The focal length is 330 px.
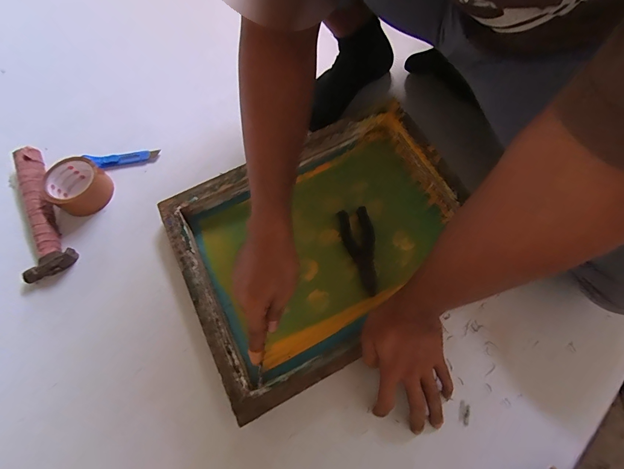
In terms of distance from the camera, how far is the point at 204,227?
54.3 centimetres

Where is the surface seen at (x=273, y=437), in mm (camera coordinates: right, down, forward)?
(-54, 283, 454)

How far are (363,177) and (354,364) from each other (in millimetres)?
312

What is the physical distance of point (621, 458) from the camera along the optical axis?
447mm

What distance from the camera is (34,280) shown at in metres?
0.519

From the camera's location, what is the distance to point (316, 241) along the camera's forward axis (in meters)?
0.543

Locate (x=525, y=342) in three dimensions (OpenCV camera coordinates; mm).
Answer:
(311, 158, 474)

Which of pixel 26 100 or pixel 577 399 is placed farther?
pixel 26 100

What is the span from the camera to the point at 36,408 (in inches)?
18.05

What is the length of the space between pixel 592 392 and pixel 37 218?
0.886 metres

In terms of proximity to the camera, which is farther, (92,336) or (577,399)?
(92,336)

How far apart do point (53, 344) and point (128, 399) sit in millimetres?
157

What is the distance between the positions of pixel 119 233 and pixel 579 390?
0.756 m

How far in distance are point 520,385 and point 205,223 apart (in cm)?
53.0

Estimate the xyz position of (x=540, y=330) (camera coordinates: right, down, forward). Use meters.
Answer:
(0.336, 0.140, 0.478)

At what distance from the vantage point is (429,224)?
1.756ft

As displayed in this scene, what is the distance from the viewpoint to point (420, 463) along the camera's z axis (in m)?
0.423

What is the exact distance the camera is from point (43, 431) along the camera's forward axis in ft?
1.463

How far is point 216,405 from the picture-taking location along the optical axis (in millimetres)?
471

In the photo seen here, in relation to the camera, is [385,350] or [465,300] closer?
[465,300]

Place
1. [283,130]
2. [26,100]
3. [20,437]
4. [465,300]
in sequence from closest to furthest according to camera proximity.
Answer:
[465,300] < [283,130] < [20,437] < [26,100]

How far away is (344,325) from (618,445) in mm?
413

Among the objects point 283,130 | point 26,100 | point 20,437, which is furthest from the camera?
point 26,100
